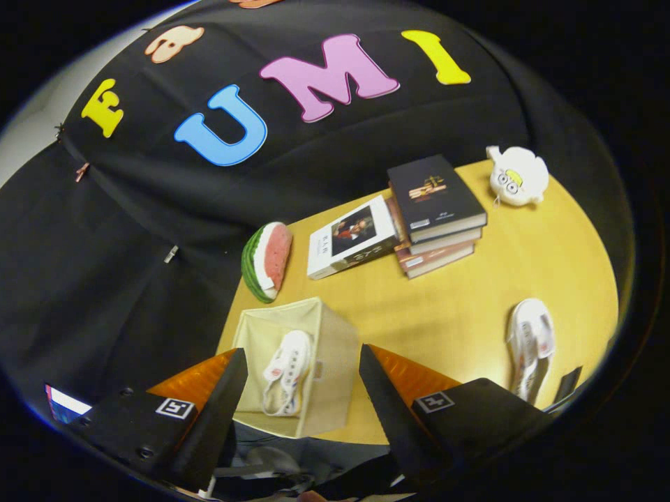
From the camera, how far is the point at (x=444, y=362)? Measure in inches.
13.0 in
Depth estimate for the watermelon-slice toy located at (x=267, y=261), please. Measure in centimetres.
62.0 cm
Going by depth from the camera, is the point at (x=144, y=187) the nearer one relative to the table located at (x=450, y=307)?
No
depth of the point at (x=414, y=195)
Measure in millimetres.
468 mm
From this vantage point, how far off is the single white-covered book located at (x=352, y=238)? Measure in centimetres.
55.5 cm
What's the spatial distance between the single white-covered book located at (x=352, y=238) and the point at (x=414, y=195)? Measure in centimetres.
18.9 cm
